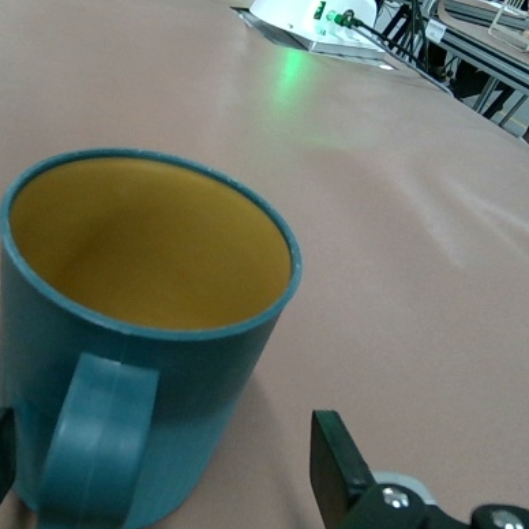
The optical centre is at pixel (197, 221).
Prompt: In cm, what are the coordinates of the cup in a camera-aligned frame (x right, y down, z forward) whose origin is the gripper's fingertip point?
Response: [-0.7, -4.4, 2.4]

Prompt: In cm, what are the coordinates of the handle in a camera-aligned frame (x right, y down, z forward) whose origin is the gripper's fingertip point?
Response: [-0.8, -2.2, -5.9]

